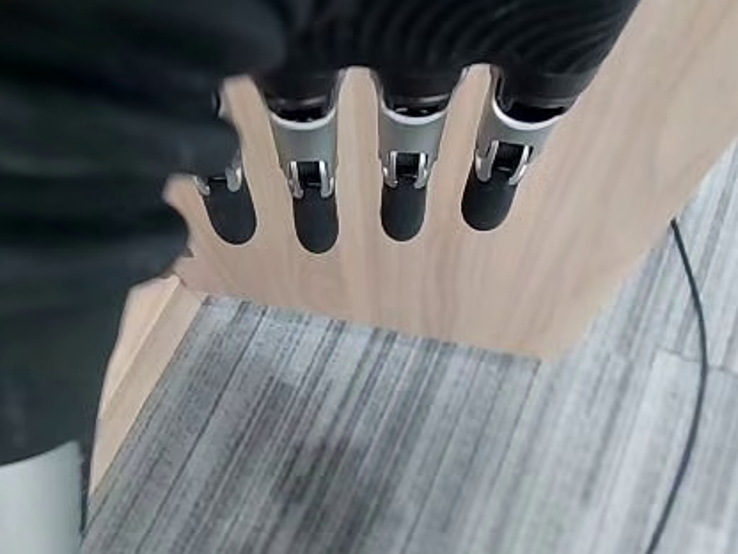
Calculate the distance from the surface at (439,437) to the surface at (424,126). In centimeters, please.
About 53.4 centimeters.
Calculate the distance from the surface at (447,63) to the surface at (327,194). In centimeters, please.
About 8.5 centimeters.
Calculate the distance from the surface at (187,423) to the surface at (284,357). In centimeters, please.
About 13.8 centimeters.
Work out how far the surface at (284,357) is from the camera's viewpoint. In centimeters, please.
About 65.2 centimeters.
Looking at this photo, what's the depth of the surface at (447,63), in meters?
About 0.083 meters.
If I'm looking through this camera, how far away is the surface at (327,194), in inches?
About 6.5 inches.
